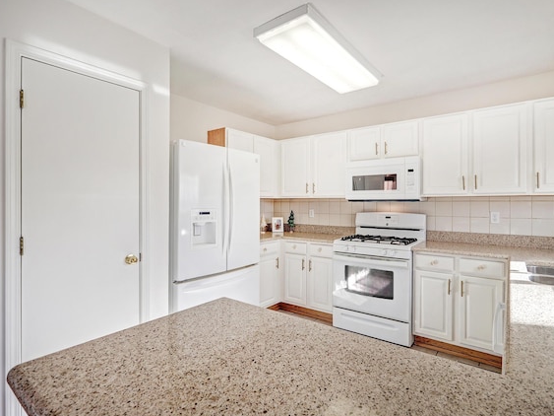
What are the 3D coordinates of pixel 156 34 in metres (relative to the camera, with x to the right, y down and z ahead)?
(-0.80, -1.16, 2.09)

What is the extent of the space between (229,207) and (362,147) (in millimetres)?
1626

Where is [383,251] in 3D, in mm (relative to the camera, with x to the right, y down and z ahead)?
(1008, 414, 2839)

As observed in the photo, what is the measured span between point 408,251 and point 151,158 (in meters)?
2.27

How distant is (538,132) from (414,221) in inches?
50.9

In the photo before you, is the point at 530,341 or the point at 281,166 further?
the point at 281,166

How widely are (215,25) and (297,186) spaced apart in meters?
2.19

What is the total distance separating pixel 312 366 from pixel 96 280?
1.69 metres

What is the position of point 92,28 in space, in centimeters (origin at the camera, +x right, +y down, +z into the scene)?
(-109, -107, 186)

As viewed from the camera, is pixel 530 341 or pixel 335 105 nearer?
pixel 530 341

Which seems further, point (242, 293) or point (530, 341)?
point (242, 293)

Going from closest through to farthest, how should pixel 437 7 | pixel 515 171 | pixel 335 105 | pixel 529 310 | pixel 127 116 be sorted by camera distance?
pixel 529 310
pixel 437 7
pixel 127 116
pixel 515 171
pixel 335 105

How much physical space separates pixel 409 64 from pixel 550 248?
203 centimetres

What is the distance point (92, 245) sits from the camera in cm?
189

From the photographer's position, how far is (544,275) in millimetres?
2049

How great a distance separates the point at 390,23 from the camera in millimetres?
1889

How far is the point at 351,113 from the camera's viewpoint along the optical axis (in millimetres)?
3765

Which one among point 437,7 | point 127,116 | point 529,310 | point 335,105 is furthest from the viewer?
point 335,105

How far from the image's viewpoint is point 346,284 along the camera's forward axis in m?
3.08

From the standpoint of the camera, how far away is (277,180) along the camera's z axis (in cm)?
400

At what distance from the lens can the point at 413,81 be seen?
279 centimetres

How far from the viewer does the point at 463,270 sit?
2.51 meters

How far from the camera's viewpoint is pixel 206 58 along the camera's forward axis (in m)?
2.43
